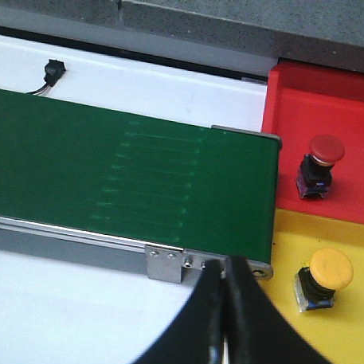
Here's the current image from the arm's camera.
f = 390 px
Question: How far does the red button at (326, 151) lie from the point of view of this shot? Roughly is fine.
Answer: 41 centimetres

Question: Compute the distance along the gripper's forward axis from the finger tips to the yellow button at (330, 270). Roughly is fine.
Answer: 19 centimetres

